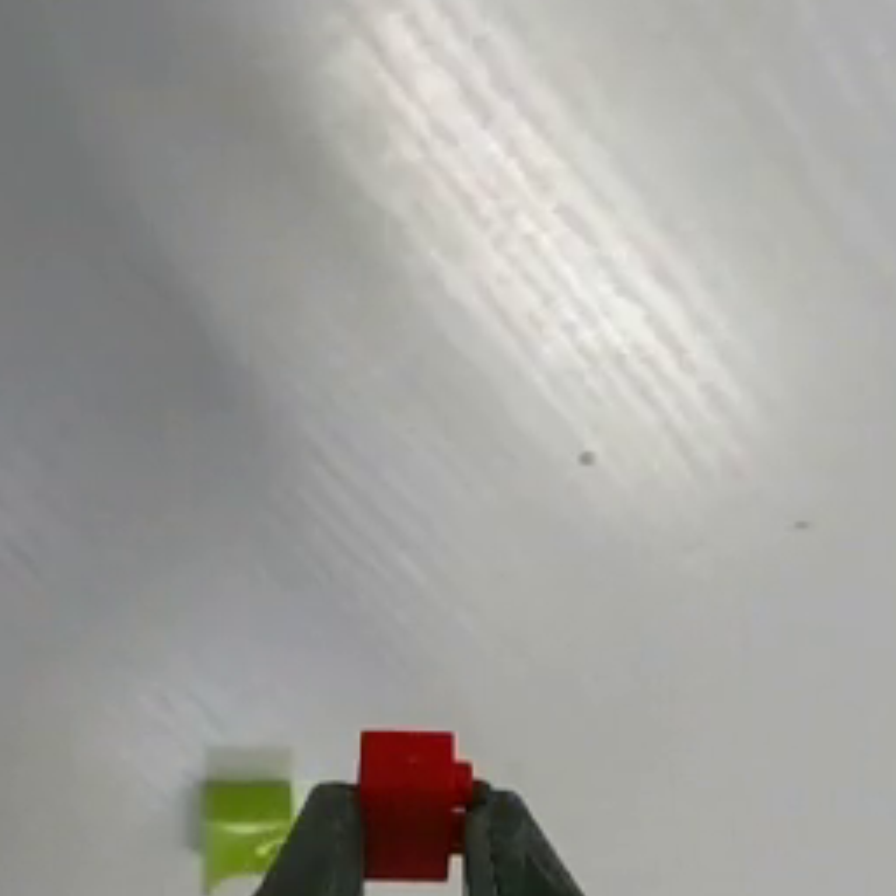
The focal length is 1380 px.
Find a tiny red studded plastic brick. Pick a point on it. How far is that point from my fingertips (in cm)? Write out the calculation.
Where the fingertips would meet: at (416, 809), depth ≈ 14.9 cm
Tiny red studded plastic brick: at (411, 785), depth ≈ 13.8 cm
Ahead = object depth - fingertip depth = 13.8 - 14.9 = -1.1 cm
Right of the fingertips ≈ 0.0 cm
Down from the fingertips ≈ -0.4 cm
Distance = sqrt(ahead^2 + right^2 + down^2) = sqrt((-1.1)^2 + 0.0^2 + (-0.4)^2) = 1.2 cm
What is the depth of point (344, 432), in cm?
22.1
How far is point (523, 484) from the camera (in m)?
0.229
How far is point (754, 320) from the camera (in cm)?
22.2
